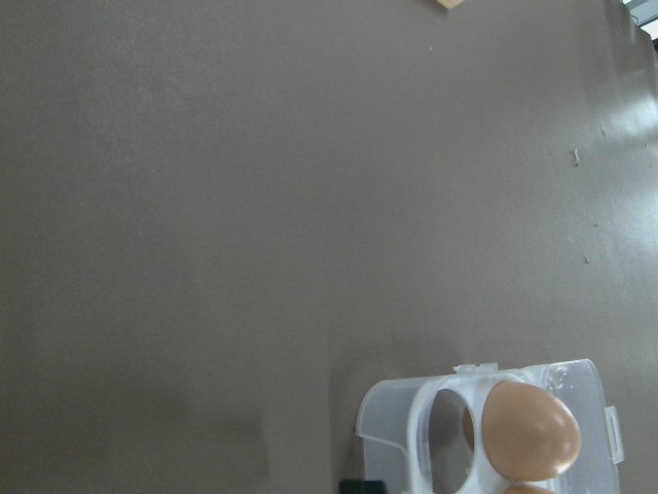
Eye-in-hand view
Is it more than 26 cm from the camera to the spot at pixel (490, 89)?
yes
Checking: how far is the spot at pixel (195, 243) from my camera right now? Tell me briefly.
Roughly 17.3 cm.
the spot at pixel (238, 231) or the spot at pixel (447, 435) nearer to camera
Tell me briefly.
That would be the spot at pixel (238, 231).
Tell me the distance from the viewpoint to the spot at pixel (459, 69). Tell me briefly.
33.2 cm.
